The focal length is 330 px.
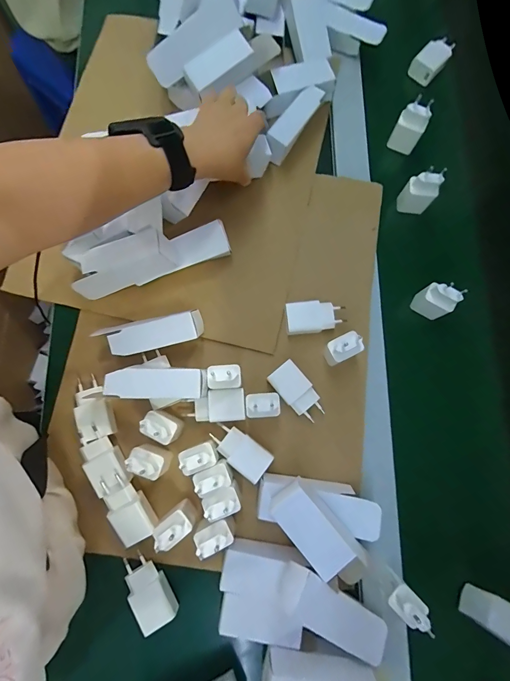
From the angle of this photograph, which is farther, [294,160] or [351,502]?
[294,160]

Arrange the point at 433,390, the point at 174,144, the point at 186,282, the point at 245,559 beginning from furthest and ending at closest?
the point at 433,390 > the point at 186,282 > the point at 245,559 > the point at 174,144

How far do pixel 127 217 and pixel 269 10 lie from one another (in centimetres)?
38.0

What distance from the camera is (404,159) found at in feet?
1.70

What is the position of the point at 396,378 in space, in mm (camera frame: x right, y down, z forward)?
(250, 68, 583)

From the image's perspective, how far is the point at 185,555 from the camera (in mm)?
392

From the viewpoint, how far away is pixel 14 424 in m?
0.39

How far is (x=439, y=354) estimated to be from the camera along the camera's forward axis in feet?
1.85

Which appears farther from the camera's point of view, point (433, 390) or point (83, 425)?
point (433, 390)

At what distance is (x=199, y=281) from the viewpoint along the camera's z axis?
454 mm

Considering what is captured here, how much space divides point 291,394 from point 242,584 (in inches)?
8.44

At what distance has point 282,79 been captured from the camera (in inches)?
18.85

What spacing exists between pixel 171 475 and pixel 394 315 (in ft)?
1.49

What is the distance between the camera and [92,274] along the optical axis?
0.41 metres

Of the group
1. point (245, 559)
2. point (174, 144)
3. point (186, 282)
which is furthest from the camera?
point (186, 282)

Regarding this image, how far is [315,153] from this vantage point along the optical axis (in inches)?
19.47

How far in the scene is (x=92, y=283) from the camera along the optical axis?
1.366 feet

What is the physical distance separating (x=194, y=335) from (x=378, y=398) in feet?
0.82

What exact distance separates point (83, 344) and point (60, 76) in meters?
1.05

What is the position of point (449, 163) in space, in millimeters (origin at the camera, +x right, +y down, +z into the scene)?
(304, -275, 513)

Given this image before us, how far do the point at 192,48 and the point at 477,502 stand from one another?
2.362 ft

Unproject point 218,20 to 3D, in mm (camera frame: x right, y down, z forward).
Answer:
(-46, -403, 415)

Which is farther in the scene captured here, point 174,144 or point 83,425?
point 83,425
